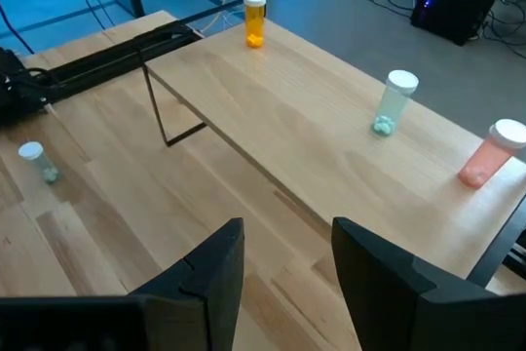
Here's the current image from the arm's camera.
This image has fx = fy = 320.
Q: Can you see if the pink bottle at pixel column 508, row 137 is left of the fingertips?
A. Yes B. No
A: B.
Q: Distance the end effector must still advance to come level with the pink bottle at pixel column 508, row 137?
A. 30 centimeters B. 7 centimeters C. 62 centimeters D. 14 centimeters
A: D.
